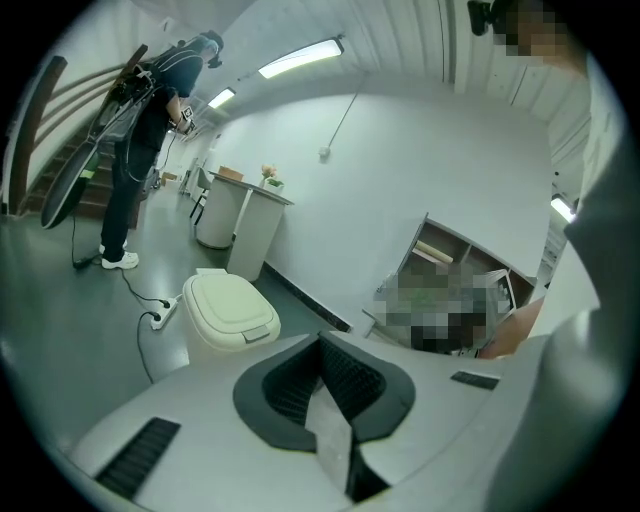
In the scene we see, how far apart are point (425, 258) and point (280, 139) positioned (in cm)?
214.9

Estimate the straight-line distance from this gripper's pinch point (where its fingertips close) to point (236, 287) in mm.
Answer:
428

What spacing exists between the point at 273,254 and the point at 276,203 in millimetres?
626

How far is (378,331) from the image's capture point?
2.093 ft

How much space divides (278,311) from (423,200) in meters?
1.356

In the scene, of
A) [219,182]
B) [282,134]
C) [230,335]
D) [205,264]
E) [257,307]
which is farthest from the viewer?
[282,134]

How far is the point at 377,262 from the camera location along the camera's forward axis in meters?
1.063

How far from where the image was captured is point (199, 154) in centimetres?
379.0

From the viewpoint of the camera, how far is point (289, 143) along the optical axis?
5.218ft

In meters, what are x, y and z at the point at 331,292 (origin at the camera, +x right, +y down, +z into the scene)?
(0.086, 0.318, 1.237)

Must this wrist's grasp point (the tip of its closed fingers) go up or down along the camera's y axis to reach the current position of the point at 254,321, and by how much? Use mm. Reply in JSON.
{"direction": "down", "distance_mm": 114}

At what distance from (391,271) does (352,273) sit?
296mm

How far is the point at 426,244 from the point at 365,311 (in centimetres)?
56.7

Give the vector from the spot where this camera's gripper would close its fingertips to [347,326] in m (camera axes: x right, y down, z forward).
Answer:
(0.206, 0.534, 1.038)

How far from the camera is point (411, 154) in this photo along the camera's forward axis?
946 millimetres

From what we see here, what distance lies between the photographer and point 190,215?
2.073m

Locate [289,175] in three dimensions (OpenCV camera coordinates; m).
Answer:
(-0.355, -0.888, 1.545)

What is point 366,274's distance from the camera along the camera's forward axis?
1.101 meters

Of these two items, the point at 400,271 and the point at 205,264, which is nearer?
the point at 400,271

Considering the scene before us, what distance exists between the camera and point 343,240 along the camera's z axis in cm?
120.4

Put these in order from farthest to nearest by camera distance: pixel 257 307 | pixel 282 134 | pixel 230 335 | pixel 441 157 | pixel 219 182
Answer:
1. pixel 282 134
2. pixel 219 182
3. pixel 441 157
4. pixel 257 307
5. pixel 230 335

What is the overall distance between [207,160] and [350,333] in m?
5.242

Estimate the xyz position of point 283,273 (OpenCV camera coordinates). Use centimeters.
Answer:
(-38.8, 19.3, 150.7)

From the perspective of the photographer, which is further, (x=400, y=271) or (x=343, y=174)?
(x=343, y=174)

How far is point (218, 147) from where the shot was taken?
290.9 cm

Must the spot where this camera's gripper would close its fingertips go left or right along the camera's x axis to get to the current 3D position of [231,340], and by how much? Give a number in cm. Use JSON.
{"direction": "left", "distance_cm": 19.8}
